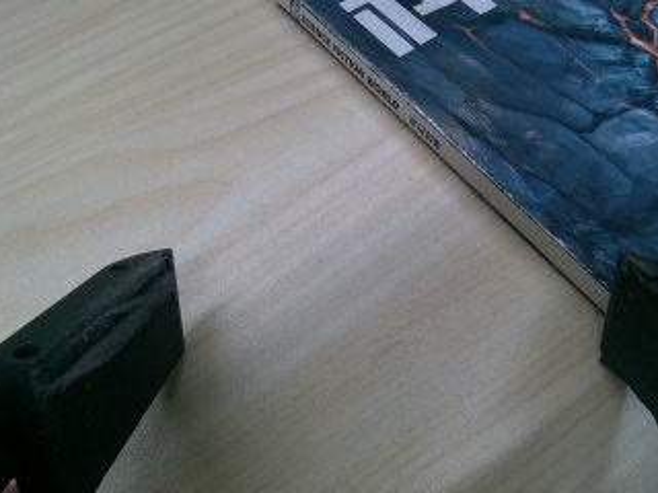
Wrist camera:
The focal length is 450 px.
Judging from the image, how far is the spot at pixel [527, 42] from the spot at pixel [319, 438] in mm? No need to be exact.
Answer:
I get 116 mm.
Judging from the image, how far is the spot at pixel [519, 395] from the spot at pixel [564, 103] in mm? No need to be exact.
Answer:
I get 74 mm.
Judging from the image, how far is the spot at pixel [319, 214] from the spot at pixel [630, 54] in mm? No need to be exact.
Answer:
I get 96 mm.
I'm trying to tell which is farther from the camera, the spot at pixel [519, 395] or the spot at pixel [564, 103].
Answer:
That would be the spot at pixel [564, 103].
